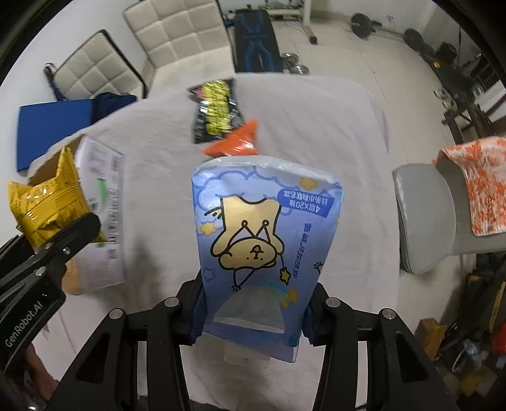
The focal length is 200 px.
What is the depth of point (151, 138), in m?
0.294
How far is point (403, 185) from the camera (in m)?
0.505
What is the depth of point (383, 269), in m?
0.235
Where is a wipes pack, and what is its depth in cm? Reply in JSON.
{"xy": [268, 214], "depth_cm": 7.7}
